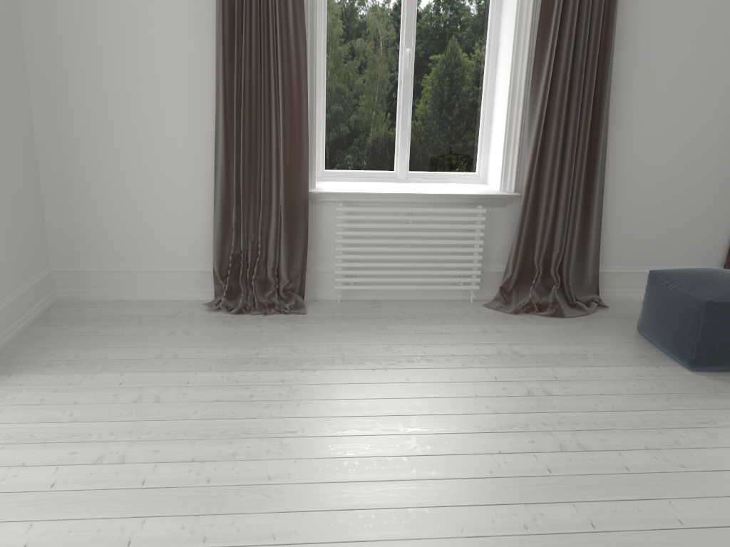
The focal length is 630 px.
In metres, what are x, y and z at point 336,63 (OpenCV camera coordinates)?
(-0.18, -1.28, 3.84)

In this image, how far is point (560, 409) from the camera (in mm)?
2648

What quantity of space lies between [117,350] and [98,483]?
1104mm

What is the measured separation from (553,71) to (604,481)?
7.59 feet

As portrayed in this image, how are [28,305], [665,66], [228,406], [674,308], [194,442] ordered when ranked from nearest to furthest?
[194,442] → [228,406] → [674,308] → [28,305] → [665,66]

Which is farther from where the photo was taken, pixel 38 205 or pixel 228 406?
pixel 38 205

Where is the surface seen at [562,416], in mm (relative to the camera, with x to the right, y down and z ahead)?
(808, 586, 2591)

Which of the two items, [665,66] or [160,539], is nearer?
[160,539]

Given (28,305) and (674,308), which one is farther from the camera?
(28,305)

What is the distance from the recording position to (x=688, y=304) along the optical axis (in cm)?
302

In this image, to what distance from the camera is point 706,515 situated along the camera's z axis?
2012mm

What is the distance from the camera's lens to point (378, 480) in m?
2.14

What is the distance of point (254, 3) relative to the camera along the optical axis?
3260 mm

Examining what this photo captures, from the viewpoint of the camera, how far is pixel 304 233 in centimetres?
363

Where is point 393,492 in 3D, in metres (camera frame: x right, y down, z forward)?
(0.09, 0.72, 2.07)

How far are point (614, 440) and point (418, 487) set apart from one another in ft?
2.78

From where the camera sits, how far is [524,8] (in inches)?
139

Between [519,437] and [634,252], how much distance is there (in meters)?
2.08

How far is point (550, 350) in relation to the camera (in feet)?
10.6

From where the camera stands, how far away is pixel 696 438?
8.07 feet

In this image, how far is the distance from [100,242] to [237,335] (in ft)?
3.51

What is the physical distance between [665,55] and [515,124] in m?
0.94

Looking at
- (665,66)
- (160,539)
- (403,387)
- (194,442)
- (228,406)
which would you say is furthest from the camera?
(665,66)
